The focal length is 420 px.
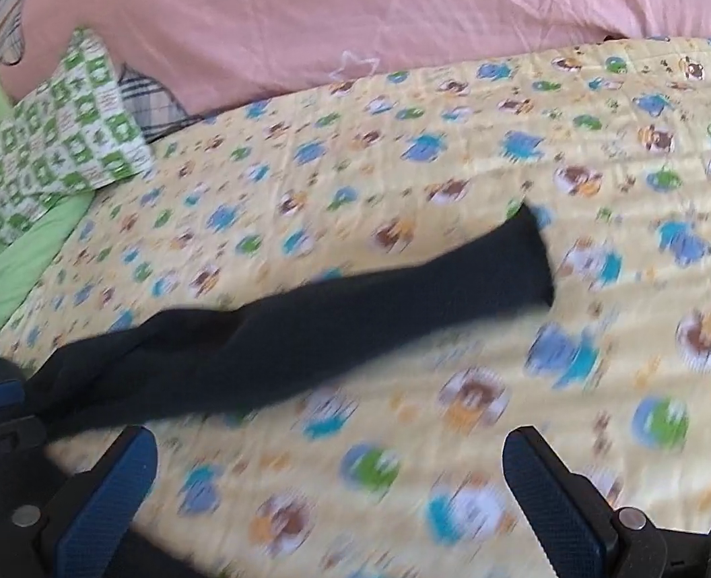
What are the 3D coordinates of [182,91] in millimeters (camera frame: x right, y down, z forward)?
(-229, -271, 480)

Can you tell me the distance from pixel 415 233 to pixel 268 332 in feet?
0.382

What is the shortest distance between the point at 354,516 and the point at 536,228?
159 millimetres

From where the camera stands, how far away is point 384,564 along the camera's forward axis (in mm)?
140

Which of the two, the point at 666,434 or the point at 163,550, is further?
the point at 163,550

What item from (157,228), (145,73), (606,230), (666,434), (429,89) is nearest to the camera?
(666,434)

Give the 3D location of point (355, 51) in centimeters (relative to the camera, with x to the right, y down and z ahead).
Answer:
(0.4, -26.9, 41.5)

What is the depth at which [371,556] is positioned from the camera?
5.67 inches

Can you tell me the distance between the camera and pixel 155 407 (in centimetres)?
24.5

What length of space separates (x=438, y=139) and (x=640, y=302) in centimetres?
20.7

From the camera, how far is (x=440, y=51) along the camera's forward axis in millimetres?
398

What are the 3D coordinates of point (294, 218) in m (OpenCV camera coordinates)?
(-0.050, -0.059, 0.339)

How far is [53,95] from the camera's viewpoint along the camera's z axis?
44.8cm

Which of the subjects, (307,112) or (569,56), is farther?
(307,112)

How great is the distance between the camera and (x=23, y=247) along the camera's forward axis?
0.493 m

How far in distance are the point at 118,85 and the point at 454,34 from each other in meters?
0.474

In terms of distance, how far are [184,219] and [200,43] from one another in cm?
23.3

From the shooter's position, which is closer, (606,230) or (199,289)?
(606,230)

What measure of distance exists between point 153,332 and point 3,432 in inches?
5.44

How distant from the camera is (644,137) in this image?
0.792 ft

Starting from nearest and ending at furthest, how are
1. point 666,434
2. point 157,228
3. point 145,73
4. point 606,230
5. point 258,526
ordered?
point 666,434 < point 258,526 < point 606,230 < point 157,228 < point 145,73

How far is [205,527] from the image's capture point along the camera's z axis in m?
0.179

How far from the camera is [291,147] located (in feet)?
1.336
